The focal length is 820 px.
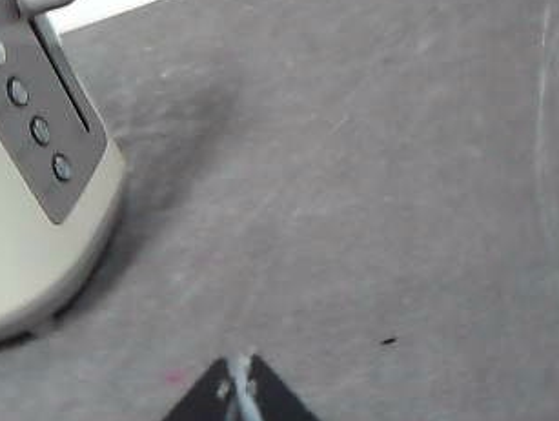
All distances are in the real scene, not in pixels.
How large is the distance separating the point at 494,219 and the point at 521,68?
12.8cm

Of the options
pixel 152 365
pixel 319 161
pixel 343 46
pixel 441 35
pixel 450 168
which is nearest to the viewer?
pixel 152 365

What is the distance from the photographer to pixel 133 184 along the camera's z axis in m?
0.49

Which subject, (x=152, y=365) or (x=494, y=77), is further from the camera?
(x=494, y=77)

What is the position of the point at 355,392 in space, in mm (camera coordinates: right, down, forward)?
(27, 65, 294)

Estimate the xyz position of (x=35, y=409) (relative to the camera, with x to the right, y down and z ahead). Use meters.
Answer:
(-0.105, 0.086, 0.349)

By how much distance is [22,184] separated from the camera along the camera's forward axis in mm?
363

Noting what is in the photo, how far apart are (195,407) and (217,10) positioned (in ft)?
2.06

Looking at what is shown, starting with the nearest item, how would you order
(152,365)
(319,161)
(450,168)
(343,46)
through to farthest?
(152,365) < (450,168) < (319,161) < (343,46)

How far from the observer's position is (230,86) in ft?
1.83

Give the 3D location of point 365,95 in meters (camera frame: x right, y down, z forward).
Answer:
(0.049, -0.067, 0.479)

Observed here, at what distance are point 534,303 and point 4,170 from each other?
224 millimetres

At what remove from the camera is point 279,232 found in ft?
1.29

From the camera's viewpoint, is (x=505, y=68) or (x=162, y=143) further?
(x=162, y=143)

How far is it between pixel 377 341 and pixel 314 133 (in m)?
0.18

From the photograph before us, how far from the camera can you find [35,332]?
388mm

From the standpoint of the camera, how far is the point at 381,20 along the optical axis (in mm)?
559

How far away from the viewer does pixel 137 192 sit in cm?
47.9

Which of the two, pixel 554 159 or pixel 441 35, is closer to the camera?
pixel 554 159

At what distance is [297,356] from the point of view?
0.32 meters

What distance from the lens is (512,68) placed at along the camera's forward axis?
0.44 metres

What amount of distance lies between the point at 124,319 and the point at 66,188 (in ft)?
0.23

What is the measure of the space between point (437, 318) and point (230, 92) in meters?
0.29
